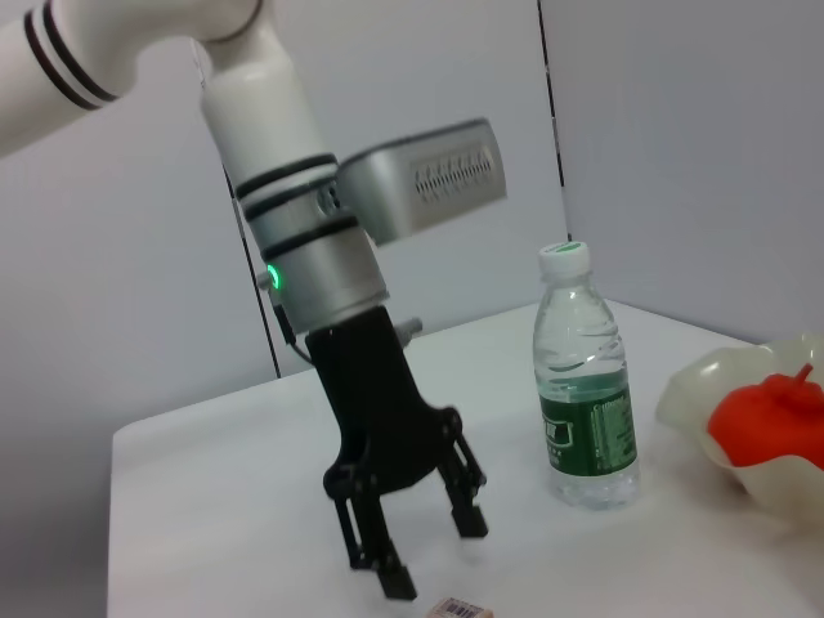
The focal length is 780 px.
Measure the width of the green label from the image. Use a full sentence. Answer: Width-wise, the green label comes in at 0.056 metres.
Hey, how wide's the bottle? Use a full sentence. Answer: The span of the bottle from edge to edge is 0.057 metres.
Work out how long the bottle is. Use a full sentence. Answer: Measured end to end, the bottle is approximately 0.181 metres.
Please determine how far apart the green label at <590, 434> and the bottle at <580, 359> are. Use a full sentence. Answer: The Euclidean distance from the green label at <590, 434> to the bottle at <580, 359> measures 0.051 metres.
